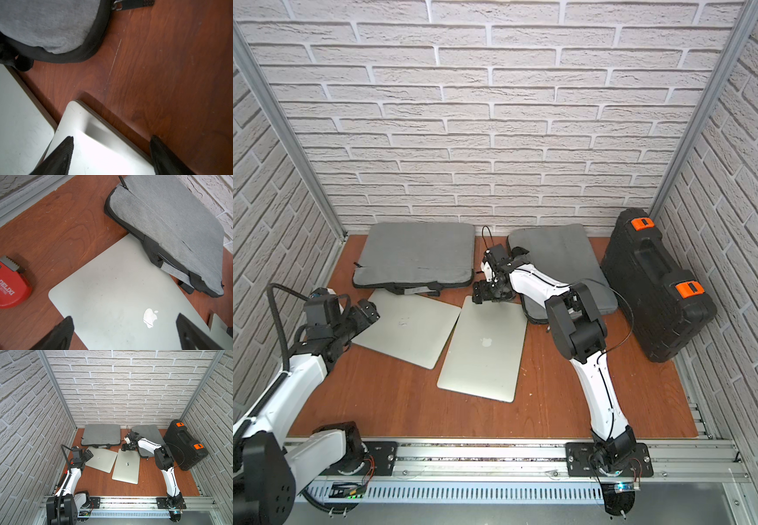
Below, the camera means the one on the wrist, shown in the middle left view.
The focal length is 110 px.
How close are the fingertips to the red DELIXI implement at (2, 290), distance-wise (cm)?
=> 16.9
